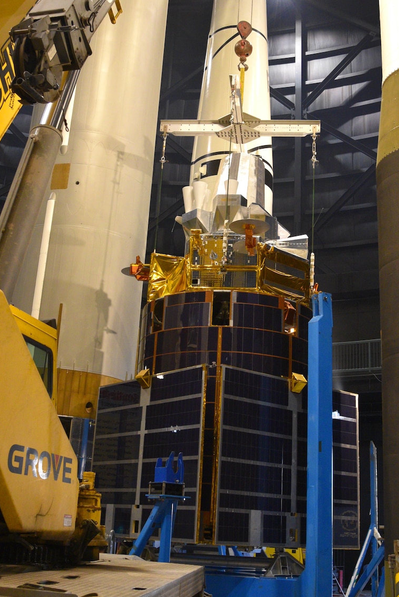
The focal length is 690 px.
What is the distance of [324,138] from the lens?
30.0 meters

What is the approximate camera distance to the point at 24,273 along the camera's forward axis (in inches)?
594

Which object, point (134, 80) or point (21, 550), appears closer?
point (21, 550)

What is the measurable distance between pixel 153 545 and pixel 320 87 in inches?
885

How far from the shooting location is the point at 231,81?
15292 millimetres

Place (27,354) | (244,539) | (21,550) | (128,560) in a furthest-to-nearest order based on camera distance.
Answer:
1. (244,539)
2. (128,560)
3. (21,550)
4. (27,354)

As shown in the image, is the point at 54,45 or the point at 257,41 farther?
the point at 257,41

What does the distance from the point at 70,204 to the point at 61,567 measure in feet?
36.0

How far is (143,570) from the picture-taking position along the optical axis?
19.2 ft

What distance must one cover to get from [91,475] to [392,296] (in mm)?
7637

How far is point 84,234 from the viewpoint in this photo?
50.2 ft

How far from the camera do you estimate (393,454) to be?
37.1ft

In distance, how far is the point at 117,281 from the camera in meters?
15.5

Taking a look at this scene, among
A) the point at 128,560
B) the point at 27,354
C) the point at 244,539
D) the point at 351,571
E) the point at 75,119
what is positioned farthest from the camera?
the point at 351,571

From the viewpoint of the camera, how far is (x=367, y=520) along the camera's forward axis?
90.7 feet

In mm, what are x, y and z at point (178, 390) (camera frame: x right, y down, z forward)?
(-338, 1437, 10983)

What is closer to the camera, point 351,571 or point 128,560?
point 128,560

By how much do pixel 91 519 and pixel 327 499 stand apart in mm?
5115

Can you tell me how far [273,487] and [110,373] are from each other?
5.23 m

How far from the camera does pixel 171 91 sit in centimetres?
2981

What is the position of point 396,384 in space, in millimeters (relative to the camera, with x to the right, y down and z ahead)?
(3257, 1407, 11480)

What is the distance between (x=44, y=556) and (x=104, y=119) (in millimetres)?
12215

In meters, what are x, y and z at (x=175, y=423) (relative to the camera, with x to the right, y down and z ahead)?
(-0.36, 1.93, 10.81)
